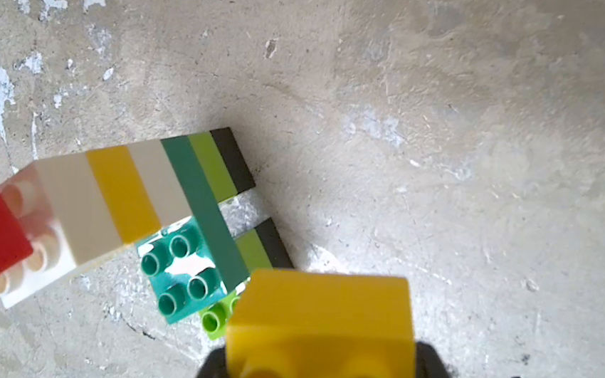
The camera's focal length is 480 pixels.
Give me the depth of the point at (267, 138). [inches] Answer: 9.5
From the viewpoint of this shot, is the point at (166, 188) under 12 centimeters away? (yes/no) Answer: no
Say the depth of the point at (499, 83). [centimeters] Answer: 20.1
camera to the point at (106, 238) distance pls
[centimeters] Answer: 15.4
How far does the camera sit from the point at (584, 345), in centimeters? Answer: 21.0
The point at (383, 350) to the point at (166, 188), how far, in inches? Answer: 5.0
